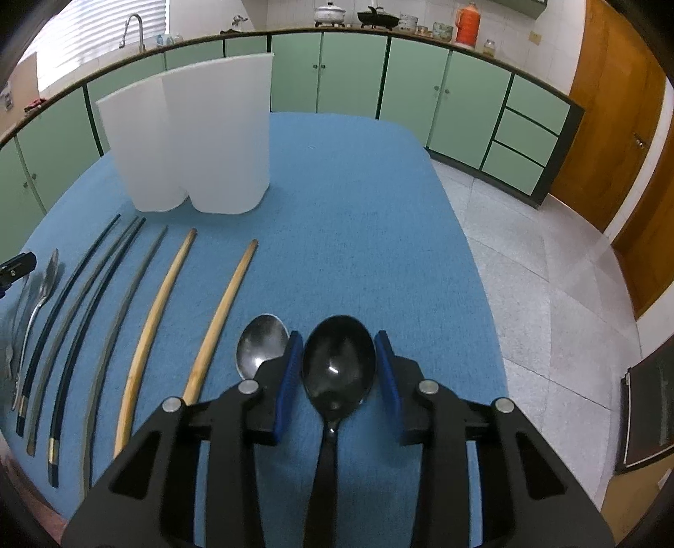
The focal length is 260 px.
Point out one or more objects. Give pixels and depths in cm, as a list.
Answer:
- black spoon (339, 367): 10.9 cm

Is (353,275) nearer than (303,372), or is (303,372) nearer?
(303,372)

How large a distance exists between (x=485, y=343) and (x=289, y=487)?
135 mm

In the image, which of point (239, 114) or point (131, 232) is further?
point (131, 232)

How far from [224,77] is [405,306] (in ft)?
0.585

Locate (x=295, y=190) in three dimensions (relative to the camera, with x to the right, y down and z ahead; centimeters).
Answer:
(-3.9, -7.6, 21.7)

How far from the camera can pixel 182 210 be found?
0.193 m

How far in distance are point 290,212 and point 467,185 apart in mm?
1456

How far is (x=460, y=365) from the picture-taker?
129 mm

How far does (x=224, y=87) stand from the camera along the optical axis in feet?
0.371

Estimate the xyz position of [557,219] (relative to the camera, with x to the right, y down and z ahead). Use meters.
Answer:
(1.520, -0.396, 1.289)

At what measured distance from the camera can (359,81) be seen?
4.330 ft

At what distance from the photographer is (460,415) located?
0.202ft

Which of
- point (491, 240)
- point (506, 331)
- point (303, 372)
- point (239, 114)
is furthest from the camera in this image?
point (491, 240)

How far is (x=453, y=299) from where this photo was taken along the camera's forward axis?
0.518ft

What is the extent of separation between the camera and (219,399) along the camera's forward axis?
6.8 centimetres

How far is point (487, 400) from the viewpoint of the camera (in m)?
0.116

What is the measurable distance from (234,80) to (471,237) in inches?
43.81
